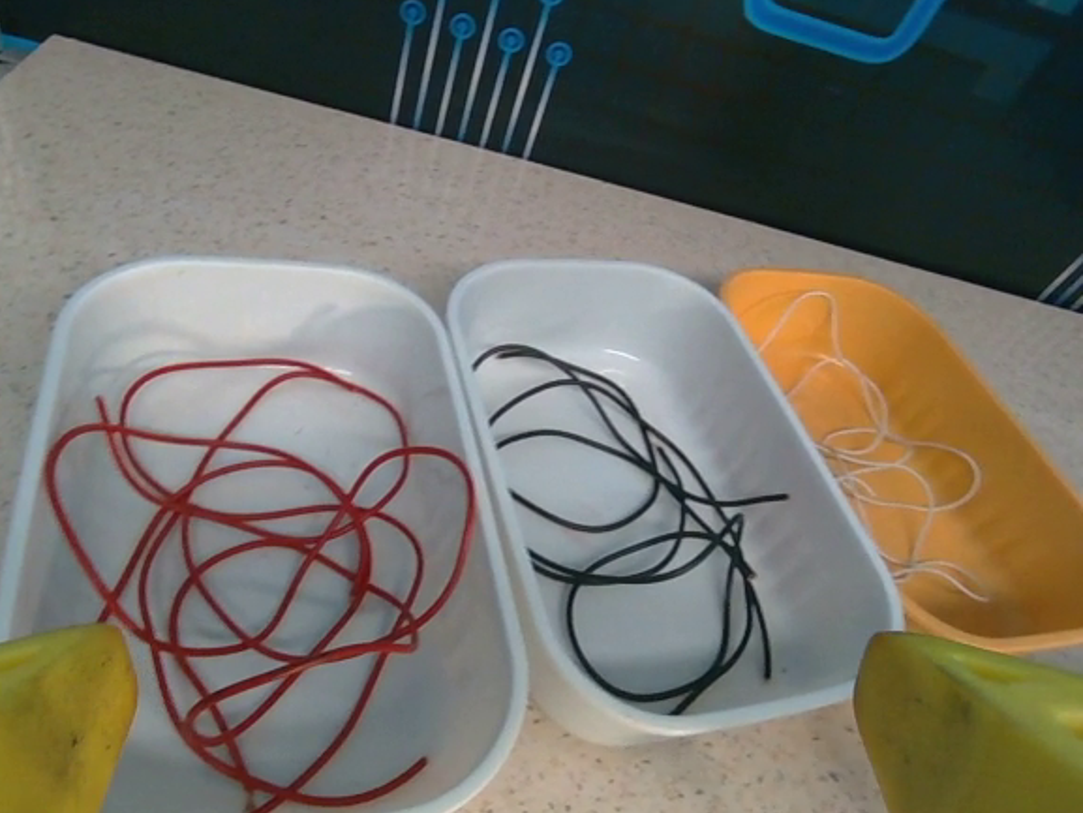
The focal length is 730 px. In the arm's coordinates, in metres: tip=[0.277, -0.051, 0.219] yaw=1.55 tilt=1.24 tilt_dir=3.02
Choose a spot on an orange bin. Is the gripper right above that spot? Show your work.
Orange bin: at (1008, 442)
Spot straight below the gripper: below the image
Error right in the image ≈ 0.345 m
Error up in the image ≈ 0.231 m
Image right, in the arm's axes = (cos(yaw), sin(yaw)) = (cos(1.55), sin(1.55)) = (0.021, 1.000)
Image up, in the arm's axes = (-sin(yaw), cos(yaw)) = (-1.000, 0.021)
Move = error right × image right + error up × image up = 0.345 × (0.021, 1.000) + 0.231 × (-1.000, 0.021) = (-0.224, 0.350) m
Goal = tip + move = (0.277, -0.051) + (-0.224, 0.350) = (0.053, 0.299) m
Distance to move = √((-0.224)² + 0.350²) = 0.416 m
Lined up (within 0.02 m)? 0.416 ≥ 0.02, so no
